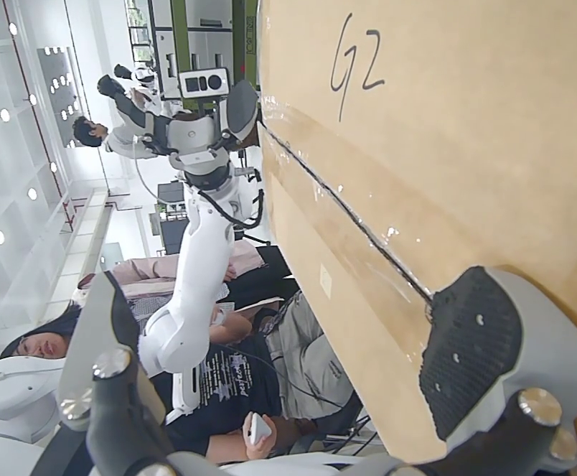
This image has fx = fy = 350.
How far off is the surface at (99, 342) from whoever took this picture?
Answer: 9 cm
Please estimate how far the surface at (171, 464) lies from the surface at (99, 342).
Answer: 4 cm
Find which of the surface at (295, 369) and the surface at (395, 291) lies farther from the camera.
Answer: The surface at (295, 369)
